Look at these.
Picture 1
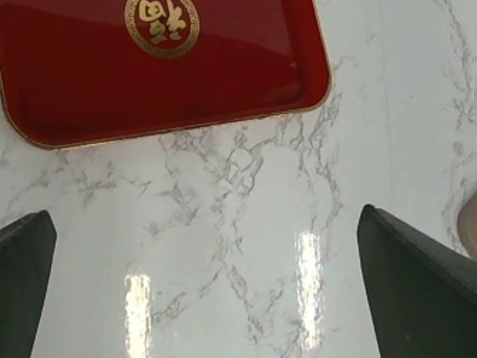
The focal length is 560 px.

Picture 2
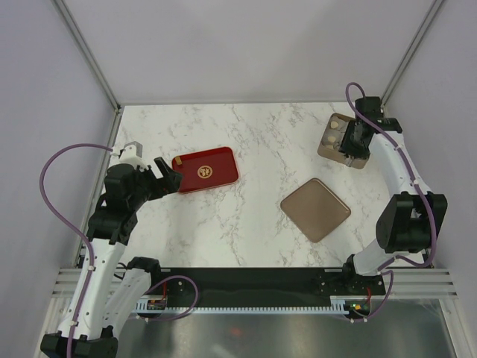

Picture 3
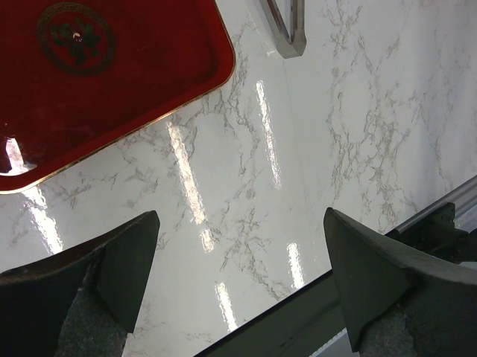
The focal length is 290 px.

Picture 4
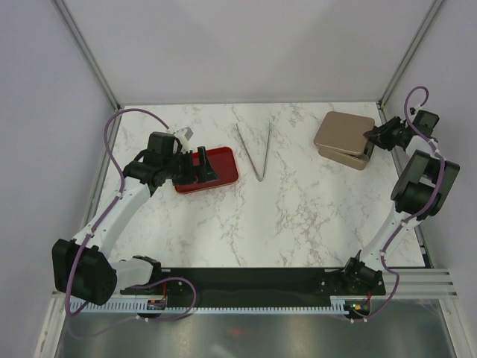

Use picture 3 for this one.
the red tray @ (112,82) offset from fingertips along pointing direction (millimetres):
144
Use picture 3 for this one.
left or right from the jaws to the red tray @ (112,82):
left
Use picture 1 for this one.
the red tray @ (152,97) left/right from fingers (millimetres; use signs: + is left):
36
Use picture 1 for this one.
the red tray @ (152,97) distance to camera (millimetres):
381
